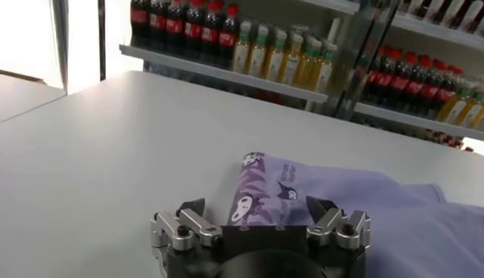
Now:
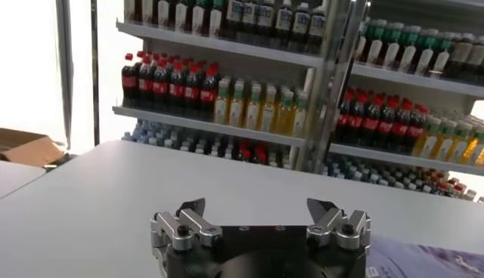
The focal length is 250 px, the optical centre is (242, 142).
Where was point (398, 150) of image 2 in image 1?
[423, 114]
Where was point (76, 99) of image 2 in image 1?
[72, 40]
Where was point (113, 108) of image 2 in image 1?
[120, 47]
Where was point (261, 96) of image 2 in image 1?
[286, 44]
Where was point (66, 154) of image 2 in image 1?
hidden
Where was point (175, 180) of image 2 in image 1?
[217, 117]
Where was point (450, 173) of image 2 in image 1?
[465, 142]
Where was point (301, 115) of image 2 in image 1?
[327, 68]
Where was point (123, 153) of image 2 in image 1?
[151, 85]
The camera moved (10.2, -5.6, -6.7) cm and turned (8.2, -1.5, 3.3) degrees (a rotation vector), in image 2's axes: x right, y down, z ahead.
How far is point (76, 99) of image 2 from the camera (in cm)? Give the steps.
Same point in image 1: (72, 40)
Lens distortion: small
Corrected for the turn = (72, 40) rotated by (-8.2, 1.5, -3.3) degrees = (84, 90)
Disparity in y = 90 - 99 = -9 px, too small to triangulate
Depth: about 180.8 cm
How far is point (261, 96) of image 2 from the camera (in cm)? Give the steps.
Same point in image 1: (286, 44)
Lens distortion: small
Corrected for the turn = (286, 44) rotated by (-8.2, 1.5, -3.3) degrees = (286, 81)
Disparity in x = 286 - 261 = 25 px
Pixels from centre = 286 - 242 = 44 px
Depth = (focal length * move right - pixels from centre * move ahead) / disparity = (250 * 10.2 - 44 * (-6.7)) / 25 = (2550 - (-294.8)) / 25 = 2844.8 / 25 = 113.8 cm
